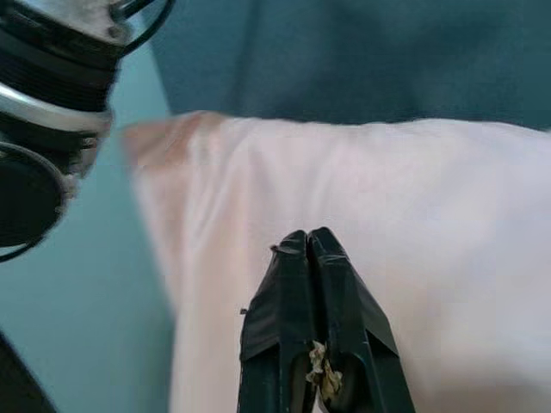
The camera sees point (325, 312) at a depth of 7.0 cm.
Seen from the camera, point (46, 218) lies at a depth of 18.3 cm.
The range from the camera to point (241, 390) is 6.2 cm.
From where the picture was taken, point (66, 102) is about 17.0 cm away.
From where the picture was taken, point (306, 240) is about 9.4 cm away.
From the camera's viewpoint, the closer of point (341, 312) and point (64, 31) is point (341, 312).
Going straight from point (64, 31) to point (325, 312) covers 16.2 cm.
